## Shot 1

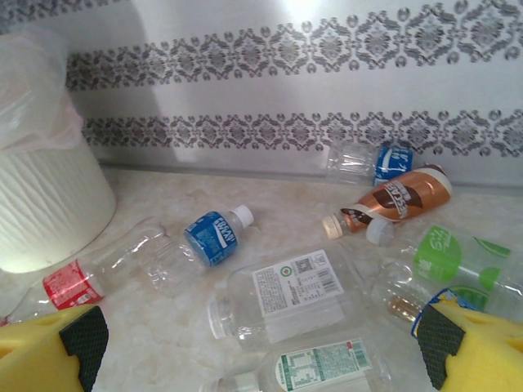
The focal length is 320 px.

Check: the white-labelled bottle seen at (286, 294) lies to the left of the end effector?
Nope
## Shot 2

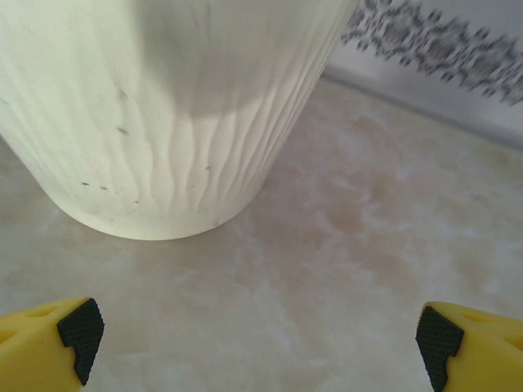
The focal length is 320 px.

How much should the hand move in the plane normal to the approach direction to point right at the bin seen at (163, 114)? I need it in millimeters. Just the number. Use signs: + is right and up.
[-40, 44]
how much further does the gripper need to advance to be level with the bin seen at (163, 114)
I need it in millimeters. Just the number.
69
